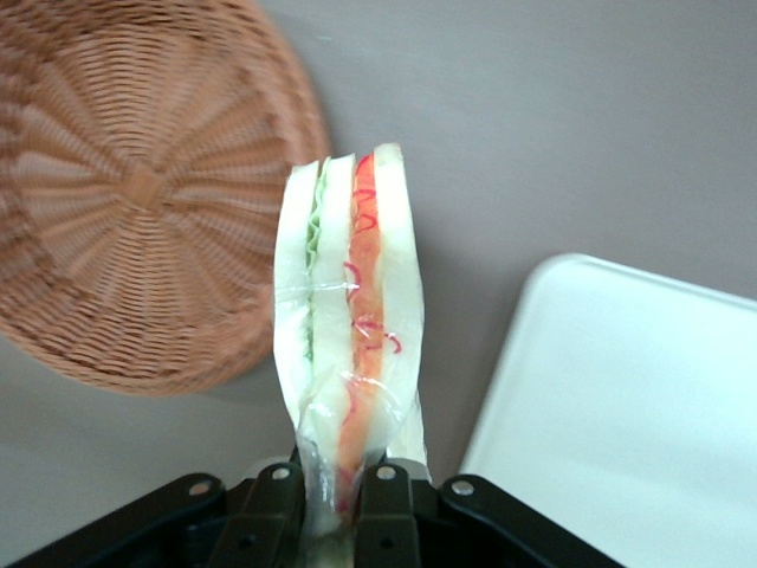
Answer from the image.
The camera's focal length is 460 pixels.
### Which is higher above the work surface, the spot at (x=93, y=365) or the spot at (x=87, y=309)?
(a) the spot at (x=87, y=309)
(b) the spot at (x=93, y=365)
(b) the spot at (x=93, y=365)

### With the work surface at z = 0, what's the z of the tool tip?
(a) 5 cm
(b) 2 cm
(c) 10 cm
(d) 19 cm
(d) 19 cm

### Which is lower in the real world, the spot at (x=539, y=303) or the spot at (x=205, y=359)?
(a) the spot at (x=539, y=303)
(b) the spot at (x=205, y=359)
(a) the spot at (x=539, y=303)

